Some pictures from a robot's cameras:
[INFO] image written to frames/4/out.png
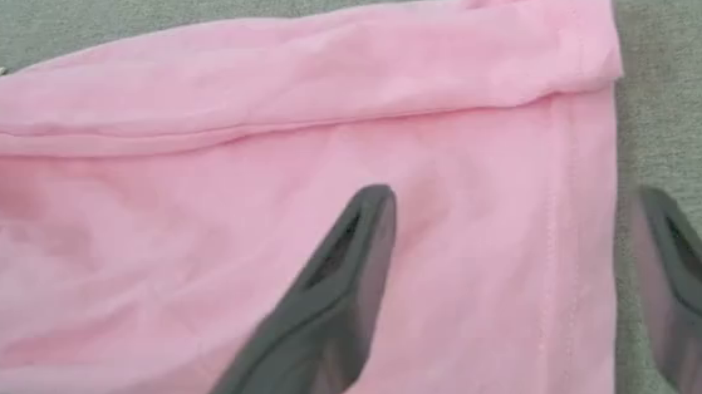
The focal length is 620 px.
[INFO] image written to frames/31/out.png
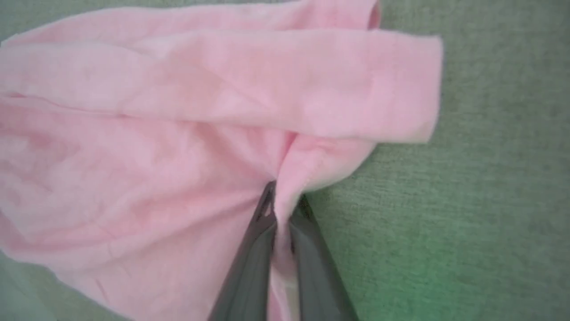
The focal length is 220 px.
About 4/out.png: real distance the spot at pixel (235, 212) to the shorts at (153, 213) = 3.0 centimetres
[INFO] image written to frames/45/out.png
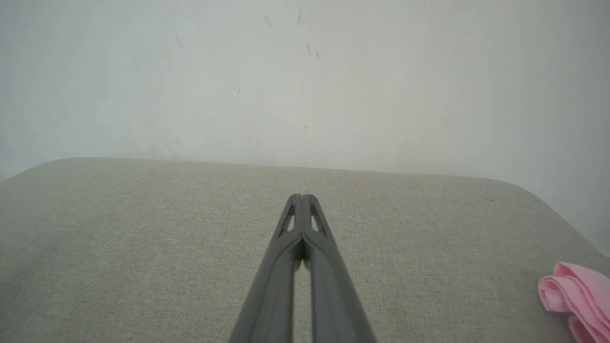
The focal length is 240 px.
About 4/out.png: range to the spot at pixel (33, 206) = 23.3 centimetres
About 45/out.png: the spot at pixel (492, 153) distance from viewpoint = 51.2 centimetres
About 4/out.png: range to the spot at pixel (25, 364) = 20.4 centimetres
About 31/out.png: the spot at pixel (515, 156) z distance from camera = 6.9 centimetres
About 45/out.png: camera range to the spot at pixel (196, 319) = 20.4 centimetres
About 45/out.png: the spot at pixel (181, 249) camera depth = 26.8 centimetres
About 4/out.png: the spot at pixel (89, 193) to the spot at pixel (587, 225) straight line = 15.9 centimetres
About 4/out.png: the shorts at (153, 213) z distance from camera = 21.0 centimetres
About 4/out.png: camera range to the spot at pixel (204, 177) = 20.7 centimetres
